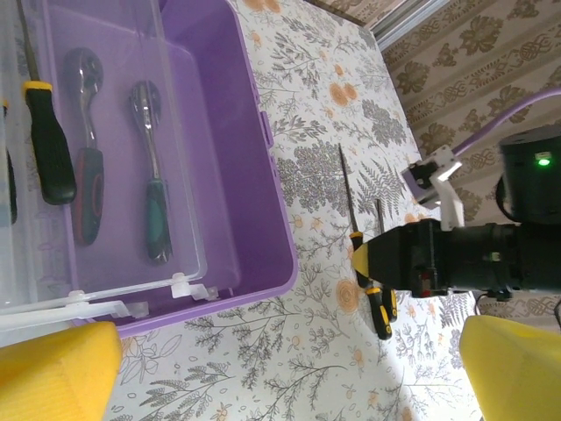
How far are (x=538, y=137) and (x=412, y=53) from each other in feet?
1.827

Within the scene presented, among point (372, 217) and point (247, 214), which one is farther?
point (372, 217)

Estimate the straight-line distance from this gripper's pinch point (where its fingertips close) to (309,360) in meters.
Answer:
0.264

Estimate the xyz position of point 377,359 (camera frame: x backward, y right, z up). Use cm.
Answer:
(-39.7, 11.0, -17.3)

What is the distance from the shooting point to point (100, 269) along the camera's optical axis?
235 millimetres

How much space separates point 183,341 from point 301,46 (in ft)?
1.413

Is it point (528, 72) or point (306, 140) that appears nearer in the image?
point (306, 140)

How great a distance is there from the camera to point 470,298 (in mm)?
613

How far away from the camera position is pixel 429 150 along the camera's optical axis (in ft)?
2.303

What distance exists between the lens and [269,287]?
0.804ft

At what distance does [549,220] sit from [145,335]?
0.296 metres

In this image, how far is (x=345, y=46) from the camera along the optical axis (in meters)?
0.596

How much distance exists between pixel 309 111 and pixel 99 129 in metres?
0.275

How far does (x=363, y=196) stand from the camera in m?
0.483

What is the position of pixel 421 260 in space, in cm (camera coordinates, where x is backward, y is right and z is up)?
(-28.2, 11.4, -4.1)

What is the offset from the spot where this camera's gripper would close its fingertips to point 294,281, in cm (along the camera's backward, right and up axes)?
(-16.1, 0.6, -1.8)

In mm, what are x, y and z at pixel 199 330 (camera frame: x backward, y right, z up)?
(-270, -67, -94)

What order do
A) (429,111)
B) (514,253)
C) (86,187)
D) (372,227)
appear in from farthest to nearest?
(429,111) > (372,227) > (514,253) > (86,187)

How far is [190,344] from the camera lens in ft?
0.859

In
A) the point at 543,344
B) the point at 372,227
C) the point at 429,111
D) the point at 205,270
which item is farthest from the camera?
the point at 429,111

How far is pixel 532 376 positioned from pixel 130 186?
0.880 ft

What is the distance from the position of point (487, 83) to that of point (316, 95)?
356mm

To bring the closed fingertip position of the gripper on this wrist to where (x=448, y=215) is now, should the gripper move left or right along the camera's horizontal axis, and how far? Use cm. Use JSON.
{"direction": "right", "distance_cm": 14.4}

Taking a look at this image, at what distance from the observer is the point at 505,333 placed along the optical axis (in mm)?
77

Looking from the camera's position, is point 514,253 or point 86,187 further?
point 514,253

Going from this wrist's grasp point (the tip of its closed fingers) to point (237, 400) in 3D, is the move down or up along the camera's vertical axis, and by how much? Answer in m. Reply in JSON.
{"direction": "down", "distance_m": 0.118}

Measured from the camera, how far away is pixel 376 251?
0.328 meters
